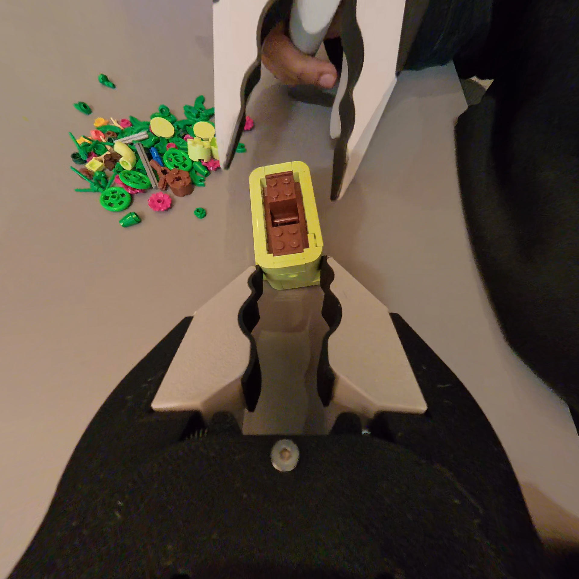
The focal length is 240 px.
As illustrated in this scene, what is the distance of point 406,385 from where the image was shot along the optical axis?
0.069 meters

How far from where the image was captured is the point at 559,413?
0.161 metres

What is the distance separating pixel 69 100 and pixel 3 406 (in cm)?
21.8

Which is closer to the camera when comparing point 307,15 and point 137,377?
point 137,377

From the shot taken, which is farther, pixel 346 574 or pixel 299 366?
pixel 299 366

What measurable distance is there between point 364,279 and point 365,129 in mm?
91

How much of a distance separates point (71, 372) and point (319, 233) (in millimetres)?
155

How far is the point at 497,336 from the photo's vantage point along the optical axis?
17.3 cm

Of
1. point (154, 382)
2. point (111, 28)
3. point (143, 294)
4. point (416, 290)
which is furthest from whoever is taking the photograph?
point (111, 28)

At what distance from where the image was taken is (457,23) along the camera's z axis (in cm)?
21.0

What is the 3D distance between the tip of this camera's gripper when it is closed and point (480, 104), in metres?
0.237

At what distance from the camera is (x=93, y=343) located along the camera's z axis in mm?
139

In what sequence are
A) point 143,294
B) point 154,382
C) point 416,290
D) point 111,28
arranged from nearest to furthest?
point 154,382, point 143,294, point 416,290, point 111,28

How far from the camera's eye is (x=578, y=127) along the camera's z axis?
0.487 ft

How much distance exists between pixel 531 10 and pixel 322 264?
0.827 feet

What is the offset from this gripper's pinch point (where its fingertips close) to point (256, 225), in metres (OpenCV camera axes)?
(-0.018, -0.020, -0.021)

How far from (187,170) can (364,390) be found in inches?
7.23

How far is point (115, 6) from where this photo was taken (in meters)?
0.226

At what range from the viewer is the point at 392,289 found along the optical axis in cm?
17.5

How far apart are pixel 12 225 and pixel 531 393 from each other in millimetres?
356

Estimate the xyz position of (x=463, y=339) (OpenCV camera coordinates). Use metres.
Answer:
(0.122, 0.035, 0.169)

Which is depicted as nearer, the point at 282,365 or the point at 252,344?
the point at 252,344

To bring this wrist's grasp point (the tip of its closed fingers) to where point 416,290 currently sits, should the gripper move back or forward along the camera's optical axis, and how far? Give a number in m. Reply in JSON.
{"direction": "forward", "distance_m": 0.024}

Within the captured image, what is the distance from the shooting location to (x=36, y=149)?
0.172 metres

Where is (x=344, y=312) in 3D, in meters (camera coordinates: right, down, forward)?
(0.021, 0.009, 0.094)

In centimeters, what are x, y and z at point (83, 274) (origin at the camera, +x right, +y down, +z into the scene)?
(-12.7, -0.9, 15.0)

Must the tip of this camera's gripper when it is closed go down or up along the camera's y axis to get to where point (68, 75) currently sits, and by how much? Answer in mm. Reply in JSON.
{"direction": "up", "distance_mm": 157}
